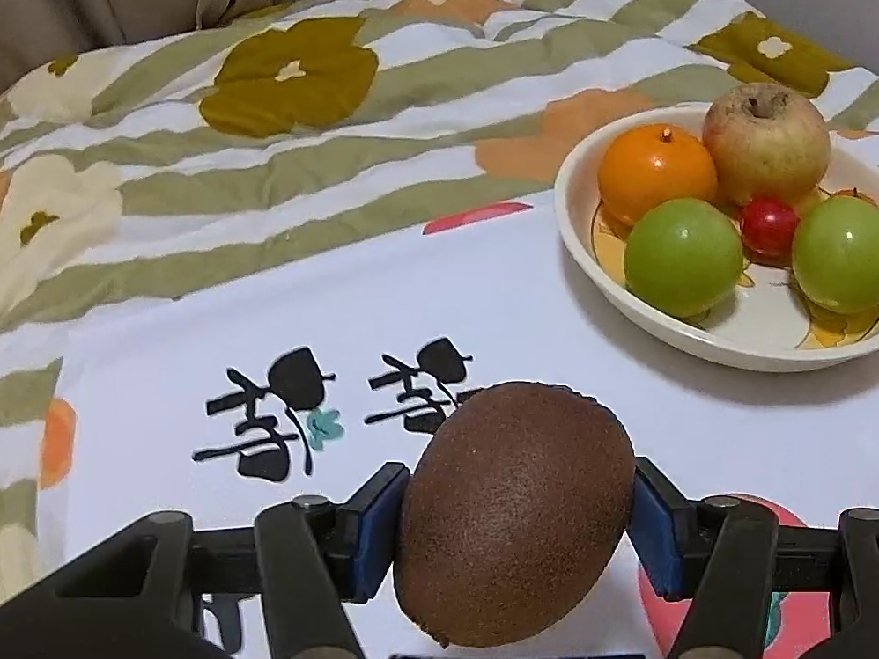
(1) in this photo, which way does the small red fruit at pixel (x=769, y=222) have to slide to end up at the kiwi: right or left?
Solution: left
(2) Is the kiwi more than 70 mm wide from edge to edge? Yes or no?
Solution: no
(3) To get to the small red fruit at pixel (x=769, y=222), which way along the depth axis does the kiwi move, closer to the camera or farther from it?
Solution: farther
